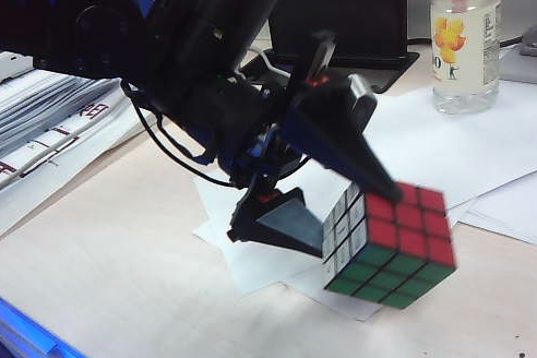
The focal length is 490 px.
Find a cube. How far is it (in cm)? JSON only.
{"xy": [388, 251], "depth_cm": 28.6}
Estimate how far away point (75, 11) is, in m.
0.300
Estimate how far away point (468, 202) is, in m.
0.430
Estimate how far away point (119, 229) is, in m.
0.542
